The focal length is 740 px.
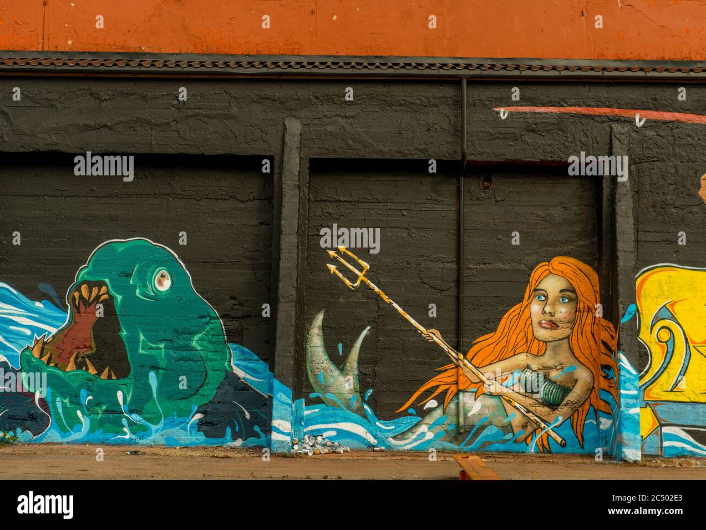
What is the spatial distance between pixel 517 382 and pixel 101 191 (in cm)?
610

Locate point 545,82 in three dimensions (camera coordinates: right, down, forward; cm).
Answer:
(255, -242, 982)

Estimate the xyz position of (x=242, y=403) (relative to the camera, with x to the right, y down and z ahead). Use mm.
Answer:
(-1448, 1810, 9650)

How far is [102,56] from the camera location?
32.4 ft

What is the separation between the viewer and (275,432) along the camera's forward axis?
9.10 meters

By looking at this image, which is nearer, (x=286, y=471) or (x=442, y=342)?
(x=286, y=471)

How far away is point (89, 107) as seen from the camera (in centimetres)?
986

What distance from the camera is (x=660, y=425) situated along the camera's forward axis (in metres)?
9.41

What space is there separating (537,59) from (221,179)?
4.56m

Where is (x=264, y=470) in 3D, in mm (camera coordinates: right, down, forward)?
(-976, 2272, 8184)

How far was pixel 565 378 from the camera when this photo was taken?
9644 millimetres

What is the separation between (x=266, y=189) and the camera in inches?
393

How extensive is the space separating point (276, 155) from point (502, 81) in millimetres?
3145

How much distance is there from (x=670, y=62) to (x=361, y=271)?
496 centimetres

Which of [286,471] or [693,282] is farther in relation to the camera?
[693,282]

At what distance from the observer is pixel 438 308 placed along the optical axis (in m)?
9.82

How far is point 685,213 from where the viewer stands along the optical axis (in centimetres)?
974

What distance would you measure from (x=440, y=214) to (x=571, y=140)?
197 cm

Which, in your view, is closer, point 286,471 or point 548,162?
point 286,471

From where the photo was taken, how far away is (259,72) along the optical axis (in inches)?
384

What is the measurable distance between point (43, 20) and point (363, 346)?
6.48 m
